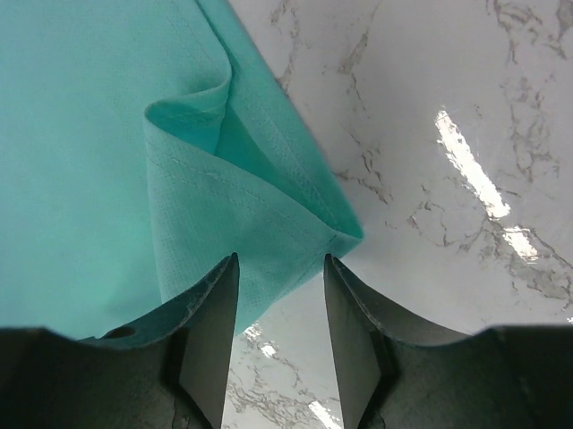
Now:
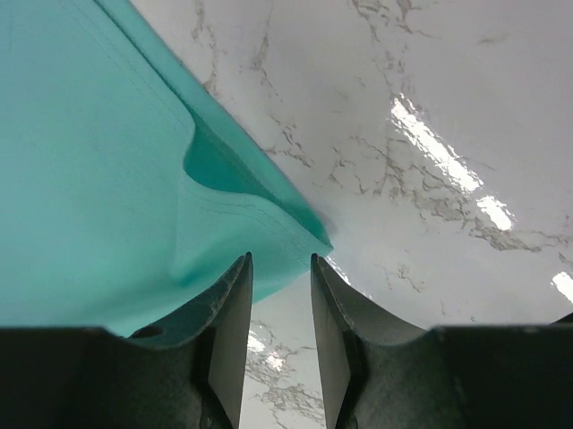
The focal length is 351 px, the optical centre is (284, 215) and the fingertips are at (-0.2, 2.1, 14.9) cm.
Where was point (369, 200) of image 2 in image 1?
[451, 255]
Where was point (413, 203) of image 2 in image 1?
[507, 268]
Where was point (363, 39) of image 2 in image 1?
[496, 57]
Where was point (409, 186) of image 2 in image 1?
[507, 248]
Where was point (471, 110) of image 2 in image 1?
out of view
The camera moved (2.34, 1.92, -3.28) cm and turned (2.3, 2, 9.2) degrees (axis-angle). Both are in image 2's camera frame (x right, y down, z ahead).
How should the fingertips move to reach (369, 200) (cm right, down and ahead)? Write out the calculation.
Match in image 1: (451, 255)
Lens distortion: small
Without the rotation = (451, 255) rotated by (-2.3, -2, -9.2) degrees = (442, 243)
Shift in x = 442 - 369 = 73 px
Pixels from centre = 442 - 284 = 158 px
Depth = (focal length × move right - pixels from centre × move ahead) / shift = (351 × 2.34 - 158 × (-3.28)) / 73 = (821.34 - (-518.24)) / 73 = 1339.58 / 73 = 18.4 cm
Right of the camera = (x - centre x) × depth / focal length = (369 - 284) × 18.4 / 351 = 4.5 cm
Down from the camera = (y - centre y) × depth / focal length = (200 - 215) × 18.4 / 351 = -0.8 cm
Offset = (right, down, depth) - fingertips = (4.5, -0.8, 18.4) - (-0.2, 2.1, 14.9) = (4.7, -2.9, 3.5) cm
Is that point where the fingertips would close? no
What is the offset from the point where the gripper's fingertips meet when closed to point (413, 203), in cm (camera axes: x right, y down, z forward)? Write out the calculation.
Match in image 1: (507, 268)
Lens distortion: small
Without the rotation = (507, 268) rotated by (-2.3, -2, -9.2) degrees = (498, 246)
Shift in x = 498 - 413 = 85 px
Pixels from centre = 498 - 284 = 214 px
Depth = (focal length × move right - pixels from centre × move ahead) / shift = (351 × 2.34 - 214 × (-3.28)) / 85 = (821.34 - (-701.92)) / 85 = 1523.26 / 85 = 17.9 cm
Right of the camera = (x - centre x) × depth / focal length = (413 - 284) × 17.9 / 351 = 6.6 cm
Down from the camera = (y - centre y) × depth / focal length = (203 - 215) × 17.9 / 351 = -0.6 cm
Offset = (right, down, depth) - fingertips = (6.6, -0.6, 17.9) - (-0.2, 2.1, 14.9) = (6.8, -2.7, 3.0) cm
Is that point where the fingertips would close? no
